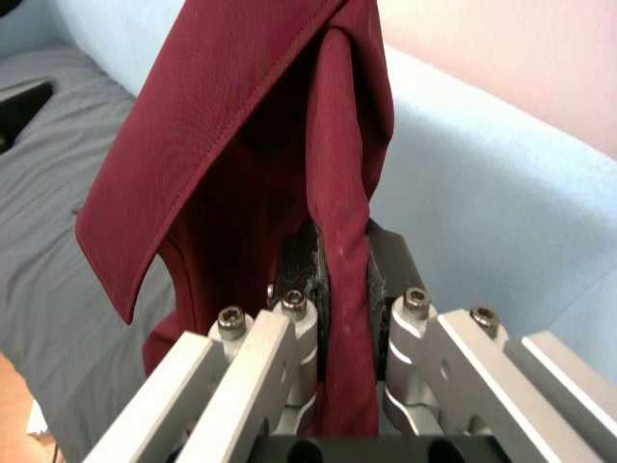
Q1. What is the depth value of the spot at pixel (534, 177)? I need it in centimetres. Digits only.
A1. 48.6

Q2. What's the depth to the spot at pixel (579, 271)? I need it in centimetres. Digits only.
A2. 47.9

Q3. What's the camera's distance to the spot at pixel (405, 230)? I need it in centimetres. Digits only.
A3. 65.8

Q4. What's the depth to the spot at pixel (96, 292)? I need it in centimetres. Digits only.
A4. 65.6

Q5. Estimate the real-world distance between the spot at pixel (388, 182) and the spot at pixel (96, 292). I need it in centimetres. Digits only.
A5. 62.6

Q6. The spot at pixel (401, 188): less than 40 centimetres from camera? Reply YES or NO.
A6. NO

